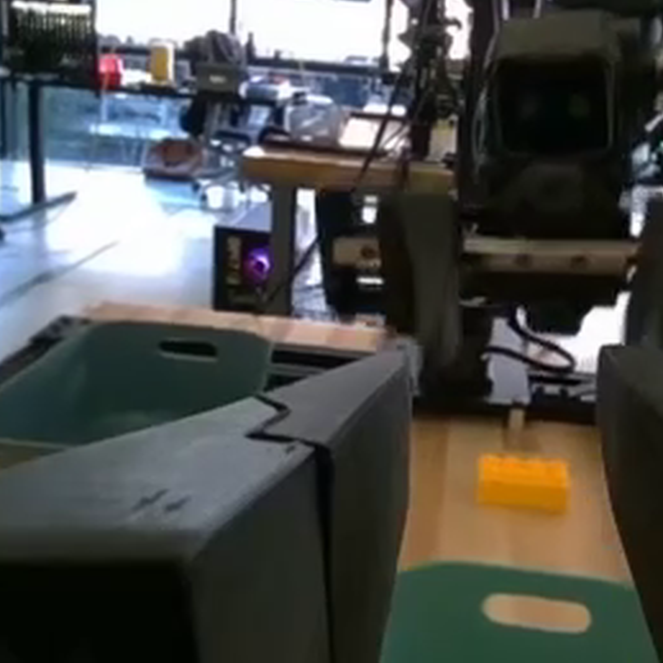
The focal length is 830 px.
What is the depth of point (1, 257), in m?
3.365
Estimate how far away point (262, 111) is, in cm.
396.2
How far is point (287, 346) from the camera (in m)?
0.778
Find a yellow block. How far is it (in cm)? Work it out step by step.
Location: (523, 479)
Endpoints: (480, 478), (569, 487)
Span in pixels = sqrt((569 - 480)^2 + (487 - 478)^2) = 89 px
Actual span: about 6.4 cm
Distance from the camera = focal length * actual span / span in pixels = 830 * 6.4 / 89 = 59.7 cm
